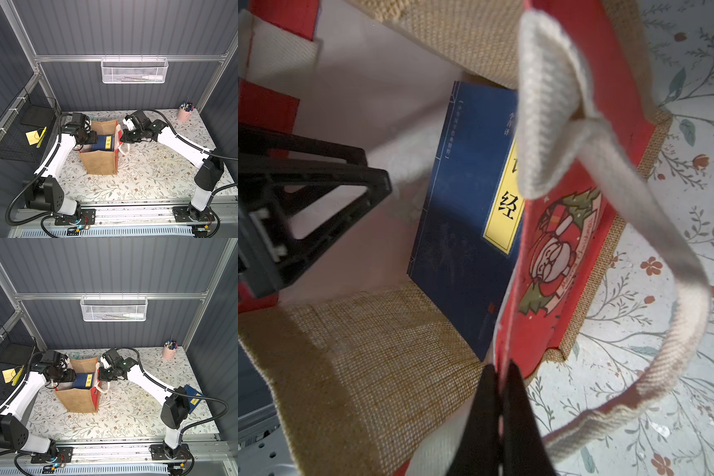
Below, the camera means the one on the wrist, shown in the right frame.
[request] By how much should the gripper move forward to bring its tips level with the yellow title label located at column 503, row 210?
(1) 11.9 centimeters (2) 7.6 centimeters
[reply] 1
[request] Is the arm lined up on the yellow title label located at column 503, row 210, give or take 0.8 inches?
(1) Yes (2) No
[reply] 1
